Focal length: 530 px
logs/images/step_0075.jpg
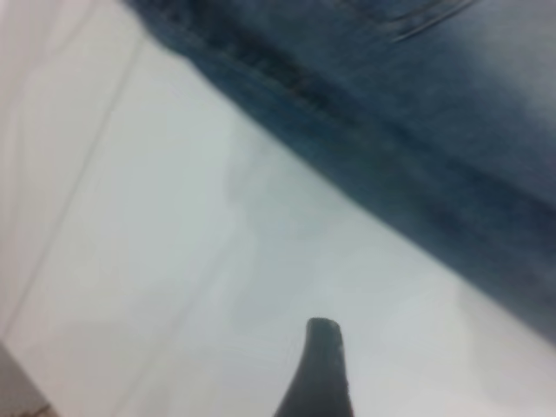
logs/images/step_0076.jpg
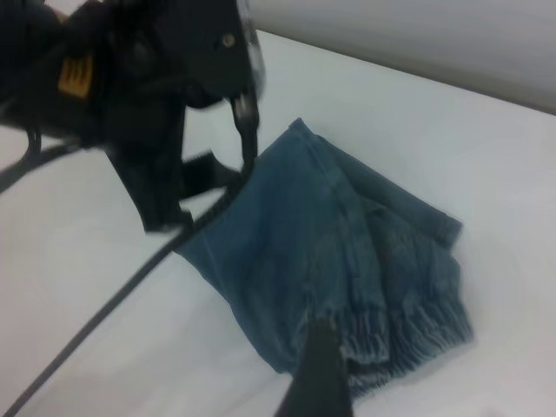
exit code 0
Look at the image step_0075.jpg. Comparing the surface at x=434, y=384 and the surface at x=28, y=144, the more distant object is the surface at x=28, y=144.
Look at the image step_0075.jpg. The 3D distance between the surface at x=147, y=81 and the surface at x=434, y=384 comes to 30.6 cm.
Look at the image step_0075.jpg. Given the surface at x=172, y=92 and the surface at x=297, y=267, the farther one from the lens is the surface at x=172, y=92.
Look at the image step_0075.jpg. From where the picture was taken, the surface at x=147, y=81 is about 42.5 cm away.
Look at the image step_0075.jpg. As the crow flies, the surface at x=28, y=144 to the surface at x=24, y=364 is 19.8 cm.
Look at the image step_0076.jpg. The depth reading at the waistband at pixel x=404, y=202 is 56.1 cm.
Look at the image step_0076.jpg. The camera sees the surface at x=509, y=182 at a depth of 53.7 cm.
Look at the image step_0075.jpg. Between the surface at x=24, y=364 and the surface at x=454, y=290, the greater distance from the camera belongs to the surface at x=24, y=364.
